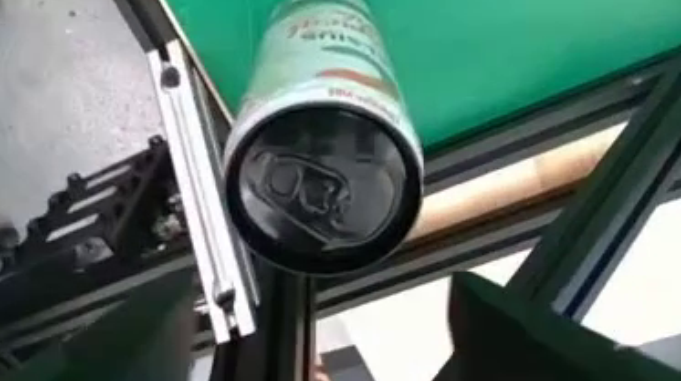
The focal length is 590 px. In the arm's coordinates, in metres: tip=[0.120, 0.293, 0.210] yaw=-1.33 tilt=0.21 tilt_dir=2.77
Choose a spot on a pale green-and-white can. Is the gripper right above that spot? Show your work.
Pale green-and-white can: at (322, 174)
Spot straight below the gripper: (333, 188)
Offset right in the picture ≈ -0.003 m
Offset up in the picture ≈ 0.003 m
Picture right, in the arm's axes = (cos(yaw), sin(yaw)) = (cos(-1.33), sin(-1.33)) = (0.238, -0.971)
Picture up, in the arm's axes = (-sin(yaw), cos(yaw)) = (0.971, 0.238)
Move = offset right × picture right + offset up × picture up = -0.003 × (0.238, -0.971) + 0.003 × (0.971, 0.238) = (0.002, 0.004) m
Target = tip + move = (0.120, 0.293) + (0.002, 0.004) = (0.122, 0.297) m
Length of the move = √(0.002² + 0.004²) = 0.004 m
Lined up (within 0.02 m)? 0.004 < 0.02, so yes
